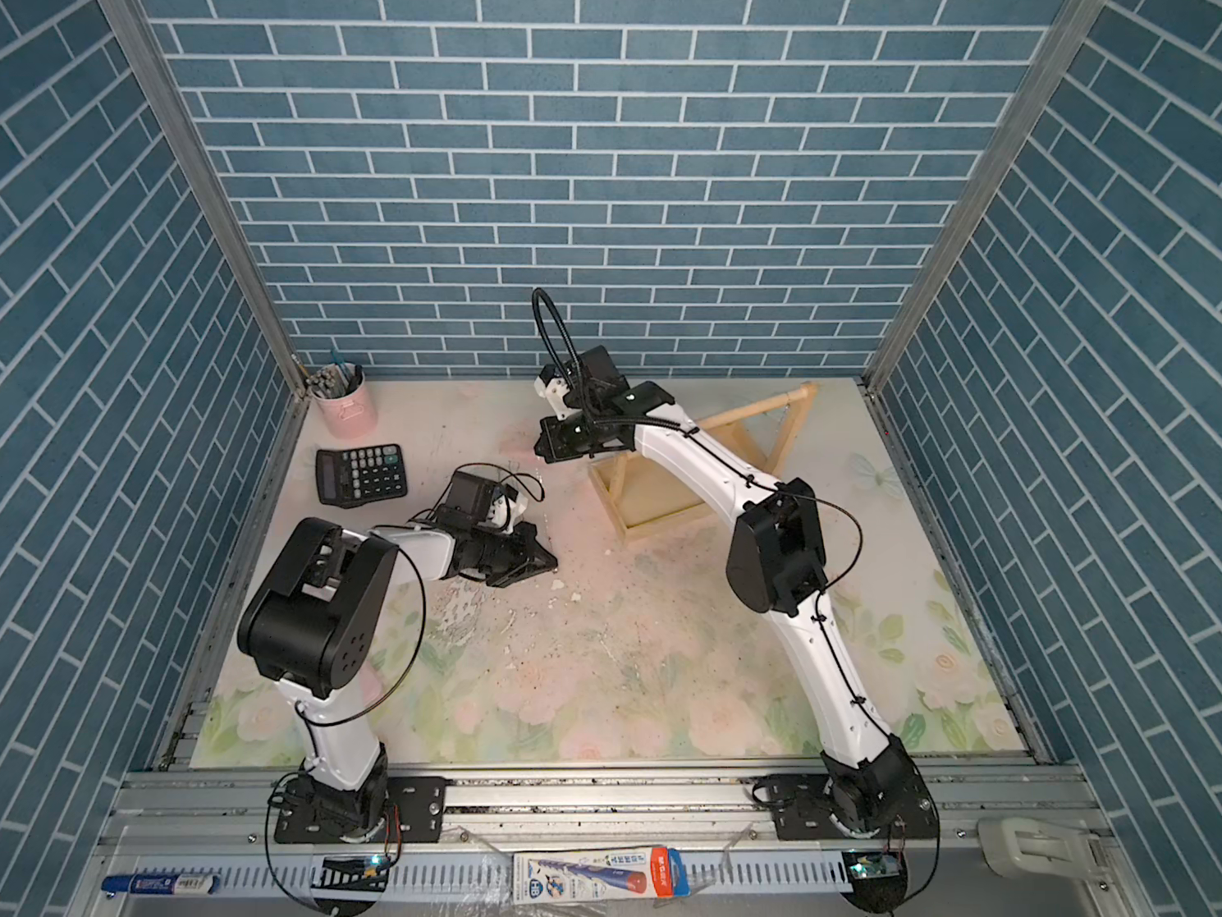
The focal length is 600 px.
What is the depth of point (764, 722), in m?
0.827
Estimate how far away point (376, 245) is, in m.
1.032
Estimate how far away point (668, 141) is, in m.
0.894
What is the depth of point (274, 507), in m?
1.052
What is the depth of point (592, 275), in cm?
107.8
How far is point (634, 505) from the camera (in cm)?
102.5
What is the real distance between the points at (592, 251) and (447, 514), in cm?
52.4
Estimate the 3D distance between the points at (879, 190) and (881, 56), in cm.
20.3
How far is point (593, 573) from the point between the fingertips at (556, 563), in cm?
6.5
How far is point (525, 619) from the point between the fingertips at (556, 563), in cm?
9.6
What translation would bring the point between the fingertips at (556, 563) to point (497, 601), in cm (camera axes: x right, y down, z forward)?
-9.1, 5.6, -0.9
